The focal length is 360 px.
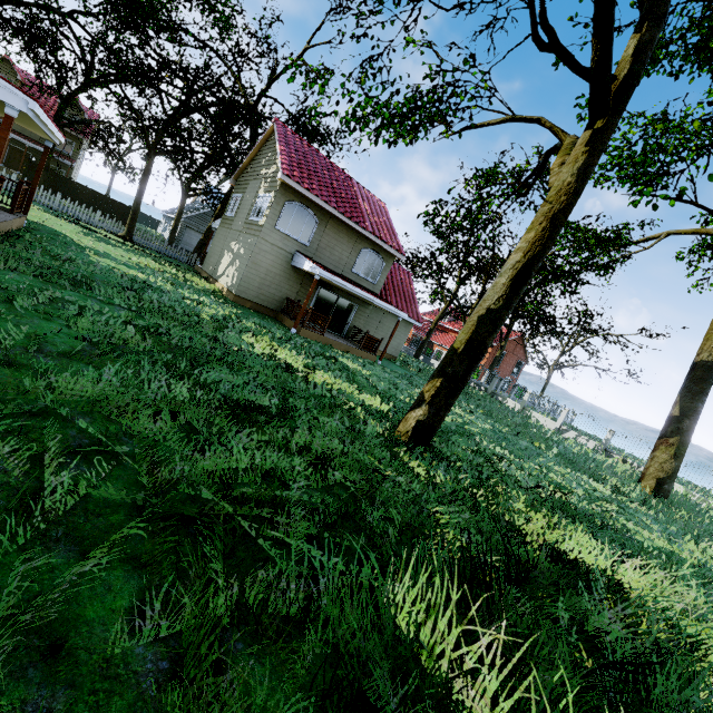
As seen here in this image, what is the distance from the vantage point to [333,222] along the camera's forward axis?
18.8 meters

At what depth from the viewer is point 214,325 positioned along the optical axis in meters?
10.0

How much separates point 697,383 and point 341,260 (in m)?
17.8

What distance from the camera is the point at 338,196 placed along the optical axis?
18.9 meters

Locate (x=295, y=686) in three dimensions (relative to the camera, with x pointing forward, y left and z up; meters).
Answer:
(2.01, 0.34, -1.86)

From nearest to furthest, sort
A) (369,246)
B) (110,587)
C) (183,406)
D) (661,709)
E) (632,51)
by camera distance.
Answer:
1. (110,587)
2. (661,709)
3. (183,406)
4. (632,51)
5. (369,246)

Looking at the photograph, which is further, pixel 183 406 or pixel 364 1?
pixel 364 1

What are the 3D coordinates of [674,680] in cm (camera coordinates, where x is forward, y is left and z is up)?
(325, -290, -295)

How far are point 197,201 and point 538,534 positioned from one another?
58.1 m

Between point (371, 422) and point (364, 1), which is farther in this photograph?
point (364, 1)

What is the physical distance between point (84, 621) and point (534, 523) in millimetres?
6478

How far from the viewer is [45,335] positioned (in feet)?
16.0

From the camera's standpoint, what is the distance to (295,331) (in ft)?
53.9

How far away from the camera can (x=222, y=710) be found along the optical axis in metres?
1.79

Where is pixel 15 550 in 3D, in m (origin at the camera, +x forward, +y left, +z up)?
(2.07, 1.98, -1.13)

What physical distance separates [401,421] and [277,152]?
15.5m

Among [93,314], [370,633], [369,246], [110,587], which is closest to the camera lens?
[110,587]

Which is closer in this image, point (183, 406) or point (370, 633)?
point (370, 633)

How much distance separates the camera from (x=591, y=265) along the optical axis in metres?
25.3

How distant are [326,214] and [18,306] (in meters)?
15.1

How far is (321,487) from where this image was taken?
4316mm

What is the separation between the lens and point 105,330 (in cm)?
605

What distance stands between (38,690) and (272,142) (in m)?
22.3
